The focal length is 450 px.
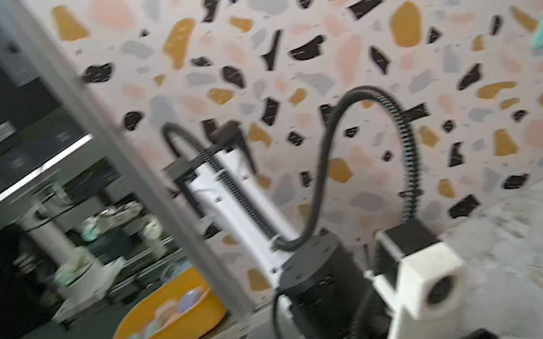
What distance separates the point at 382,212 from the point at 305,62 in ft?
0.94

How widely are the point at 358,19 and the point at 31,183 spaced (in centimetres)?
62.5

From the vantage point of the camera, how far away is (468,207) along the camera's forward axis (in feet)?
2.52

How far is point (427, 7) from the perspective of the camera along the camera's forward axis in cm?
65.3

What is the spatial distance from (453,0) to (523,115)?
0.22 meters

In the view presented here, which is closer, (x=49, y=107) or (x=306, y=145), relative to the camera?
(x=306, y=145)

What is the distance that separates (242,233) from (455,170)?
44.8cm

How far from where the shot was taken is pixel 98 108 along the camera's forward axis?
746 mm

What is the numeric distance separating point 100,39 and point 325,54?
33.7 cm

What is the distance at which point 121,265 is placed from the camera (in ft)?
4.49

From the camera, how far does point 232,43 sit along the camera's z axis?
2.312ft

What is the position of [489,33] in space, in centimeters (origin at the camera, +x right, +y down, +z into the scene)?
(34.9, -20.3, 65.4)

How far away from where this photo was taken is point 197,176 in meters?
0.50

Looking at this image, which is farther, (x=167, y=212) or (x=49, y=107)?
(x=49, y=107)

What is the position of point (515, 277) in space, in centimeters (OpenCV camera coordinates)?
(32.5, 13.4, 55.7)

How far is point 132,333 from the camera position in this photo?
97.8cm

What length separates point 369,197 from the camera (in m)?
0.78

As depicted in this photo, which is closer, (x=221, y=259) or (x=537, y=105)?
(x=537, y=105)

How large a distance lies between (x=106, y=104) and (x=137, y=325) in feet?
1.48

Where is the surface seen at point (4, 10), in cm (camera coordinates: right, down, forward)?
(-36.4, -21.3, 69.4)

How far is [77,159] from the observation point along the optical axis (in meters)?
0.90
